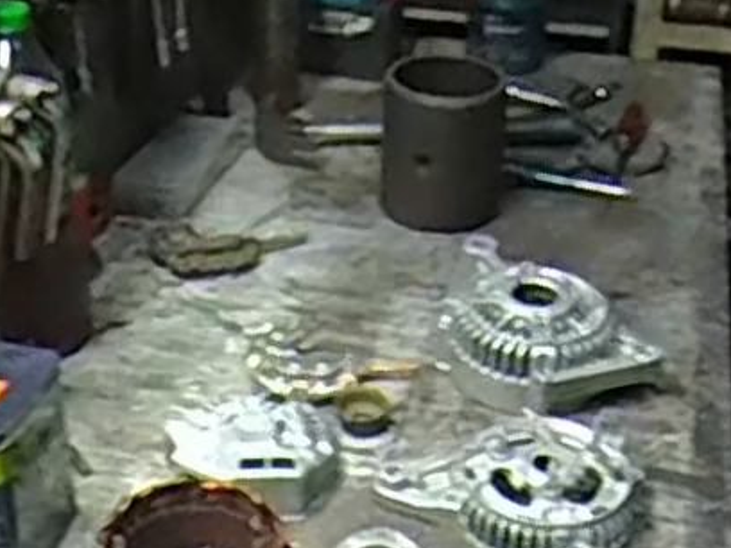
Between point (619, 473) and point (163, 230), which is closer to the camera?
point (619, 473)

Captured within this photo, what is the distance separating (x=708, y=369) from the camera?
999mm

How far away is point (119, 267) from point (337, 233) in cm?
20.8

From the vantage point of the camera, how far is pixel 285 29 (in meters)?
1.407

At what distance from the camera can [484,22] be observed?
5.049ft

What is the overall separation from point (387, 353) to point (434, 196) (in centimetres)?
20.2

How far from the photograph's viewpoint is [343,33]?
1502mm

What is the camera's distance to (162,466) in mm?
874

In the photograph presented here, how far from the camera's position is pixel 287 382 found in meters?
0.959

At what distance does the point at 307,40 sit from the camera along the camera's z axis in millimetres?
1535

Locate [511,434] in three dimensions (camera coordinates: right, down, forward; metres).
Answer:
(0.100, 0.110, 0.864)

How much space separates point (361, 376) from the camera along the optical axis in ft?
3.136

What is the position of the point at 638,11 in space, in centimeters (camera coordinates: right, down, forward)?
(46.6, -44.7, 216.7)

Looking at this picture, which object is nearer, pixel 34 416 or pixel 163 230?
pixel 34 416

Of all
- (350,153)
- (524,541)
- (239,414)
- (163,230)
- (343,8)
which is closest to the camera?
(524,541)

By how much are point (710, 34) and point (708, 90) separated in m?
0.589

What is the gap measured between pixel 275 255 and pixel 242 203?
0.132 metres

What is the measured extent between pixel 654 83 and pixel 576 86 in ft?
0.309

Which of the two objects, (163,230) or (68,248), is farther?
(163,230)

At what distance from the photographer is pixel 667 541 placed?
0.841 meters

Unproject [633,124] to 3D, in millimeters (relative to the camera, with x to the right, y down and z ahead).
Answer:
(303, -169, 1437)

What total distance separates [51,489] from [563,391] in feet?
1.220

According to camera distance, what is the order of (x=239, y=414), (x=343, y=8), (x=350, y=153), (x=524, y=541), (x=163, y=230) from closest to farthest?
(x=524, y=541) < (x=239, y=414) < (x=163, y=230) < (x=350, y=153) < (x=343, y=8)
